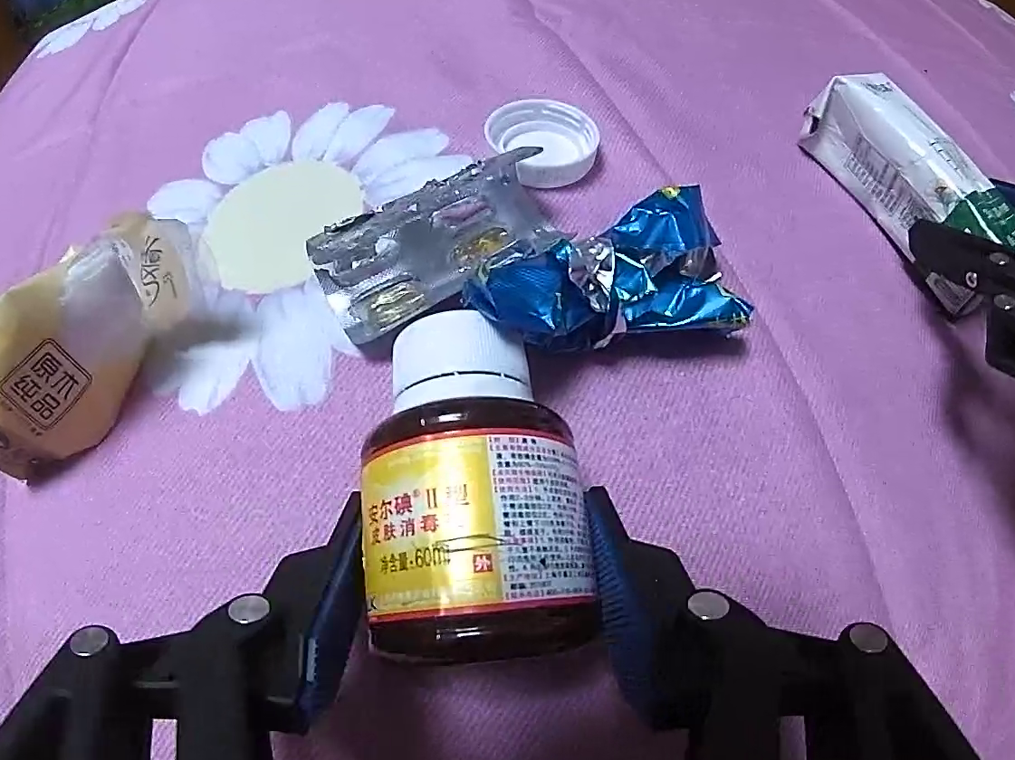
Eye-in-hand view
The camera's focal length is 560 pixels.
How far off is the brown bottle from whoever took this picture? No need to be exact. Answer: 4 inches.
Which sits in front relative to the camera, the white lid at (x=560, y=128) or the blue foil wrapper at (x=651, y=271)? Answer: The blue foil wrapper.
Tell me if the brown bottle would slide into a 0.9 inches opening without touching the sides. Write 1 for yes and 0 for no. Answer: 0
